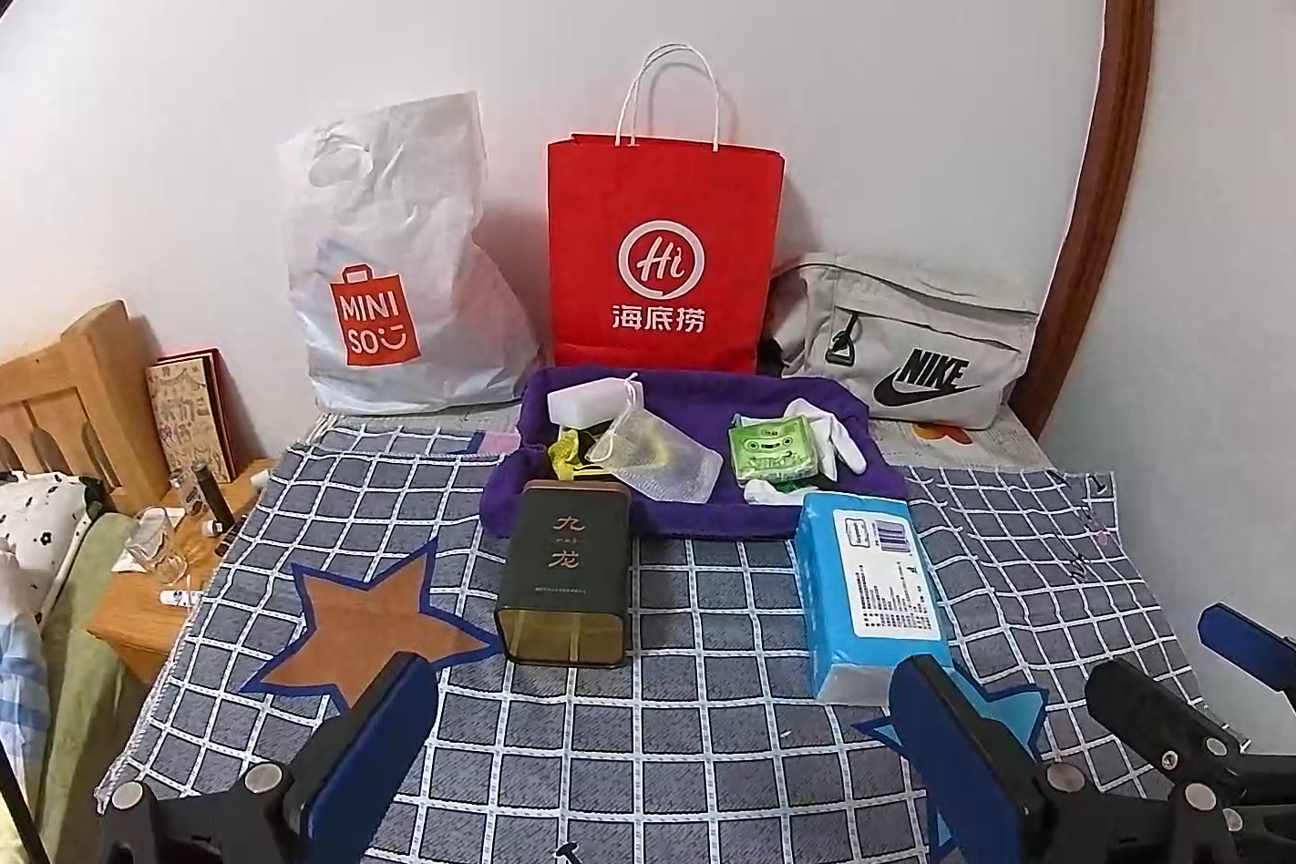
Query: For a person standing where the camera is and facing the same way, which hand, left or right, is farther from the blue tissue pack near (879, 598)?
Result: Left
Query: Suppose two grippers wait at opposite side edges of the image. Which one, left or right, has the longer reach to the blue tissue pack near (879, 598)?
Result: Left
